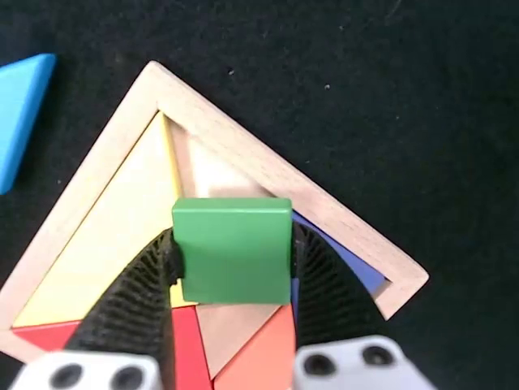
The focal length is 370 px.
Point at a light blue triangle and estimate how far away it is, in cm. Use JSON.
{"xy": [24, 79], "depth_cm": 11.4}
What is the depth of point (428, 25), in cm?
11.7
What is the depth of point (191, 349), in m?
0.160
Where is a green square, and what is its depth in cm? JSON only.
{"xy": [235, 241], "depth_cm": 12.1}
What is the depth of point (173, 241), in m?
0.121
